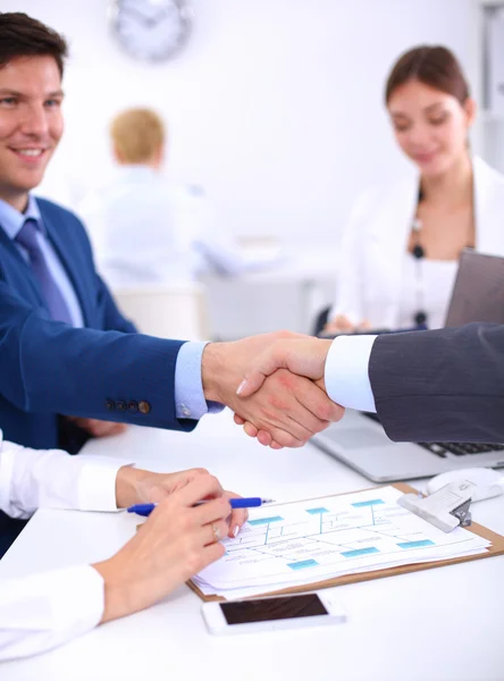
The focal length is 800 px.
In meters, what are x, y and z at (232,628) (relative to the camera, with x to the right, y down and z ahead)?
(-0.02, 0.29, 0.82)

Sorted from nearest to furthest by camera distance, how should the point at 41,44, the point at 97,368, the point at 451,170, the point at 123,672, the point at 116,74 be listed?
the point at 123,672, the point at 97,368, the point at 41,44, the point at 451,170, the point at 116,74

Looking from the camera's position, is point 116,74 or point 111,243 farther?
point 116,74

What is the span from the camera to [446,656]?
77 centimetres

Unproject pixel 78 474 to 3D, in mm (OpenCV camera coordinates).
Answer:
(-258, 201, 1193)

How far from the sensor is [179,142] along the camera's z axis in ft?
17.7

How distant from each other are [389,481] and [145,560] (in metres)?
0.50

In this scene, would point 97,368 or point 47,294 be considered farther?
point 47,294

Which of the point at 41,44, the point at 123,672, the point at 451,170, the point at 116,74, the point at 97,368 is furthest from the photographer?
the point at 116,74

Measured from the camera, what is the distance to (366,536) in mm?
1021

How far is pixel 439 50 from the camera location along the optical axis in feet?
8.45

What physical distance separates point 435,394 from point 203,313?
199cm

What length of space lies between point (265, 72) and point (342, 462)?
4.42 meters

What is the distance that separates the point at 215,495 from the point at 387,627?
291 mm

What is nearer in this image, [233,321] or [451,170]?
[451,170]

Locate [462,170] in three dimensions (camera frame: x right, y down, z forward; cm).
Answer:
(69, -56, 263)

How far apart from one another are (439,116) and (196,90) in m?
3.06

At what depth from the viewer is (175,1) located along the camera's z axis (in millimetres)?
5121

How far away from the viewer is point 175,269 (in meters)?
3.97

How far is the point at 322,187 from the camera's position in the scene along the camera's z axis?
5492 mm

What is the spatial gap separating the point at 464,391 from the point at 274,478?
384 mm

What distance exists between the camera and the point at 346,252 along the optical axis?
9.25 ft

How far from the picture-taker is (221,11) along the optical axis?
5.21m
